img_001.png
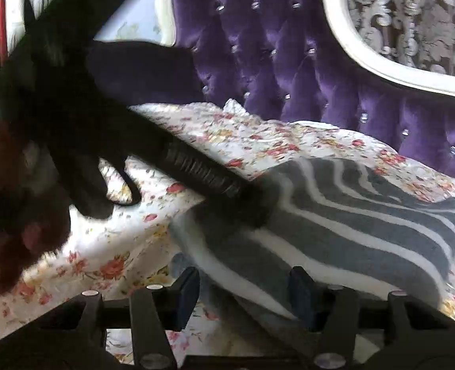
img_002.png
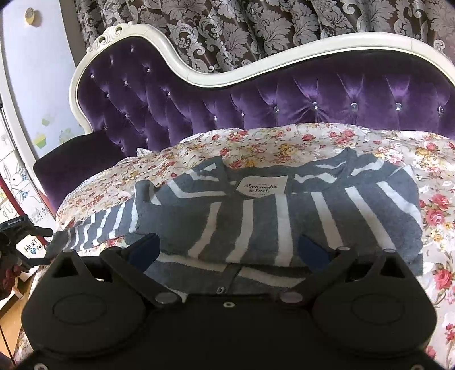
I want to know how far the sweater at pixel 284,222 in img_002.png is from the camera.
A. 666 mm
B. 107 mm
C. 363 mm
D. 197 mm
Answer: D
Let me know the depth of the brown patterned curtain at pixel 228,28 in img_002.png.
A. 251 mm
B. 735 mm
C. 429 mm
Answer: C
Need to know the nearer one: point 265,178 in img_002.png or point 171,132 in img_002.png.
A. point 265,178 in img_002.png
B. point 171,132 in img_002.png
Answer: A
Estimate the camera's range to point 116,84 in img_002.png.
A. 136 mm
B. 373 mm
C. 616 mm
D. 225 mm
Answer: C
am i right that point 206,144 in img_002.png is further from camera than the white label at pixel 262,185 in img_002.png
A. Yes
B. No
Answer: A
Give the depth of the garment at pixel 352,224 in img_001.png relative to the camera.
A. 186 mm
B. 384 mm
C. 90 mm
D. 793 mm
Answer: A
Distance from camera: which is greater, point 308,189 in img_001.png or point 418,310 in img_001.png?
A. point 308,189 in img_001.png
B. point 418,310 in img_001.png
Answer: A
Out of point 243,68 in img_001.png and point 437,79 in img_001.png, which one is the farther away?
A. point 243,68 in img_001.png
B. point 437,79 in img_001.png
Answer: A
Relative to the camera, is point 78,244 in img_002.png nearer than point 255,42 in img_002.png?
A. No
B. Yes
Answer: B
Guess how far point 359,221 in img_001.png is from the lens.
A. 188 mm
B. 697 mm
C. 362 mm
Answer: A
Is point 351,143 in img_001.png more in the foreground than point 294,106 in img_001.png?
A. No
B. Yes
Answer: B
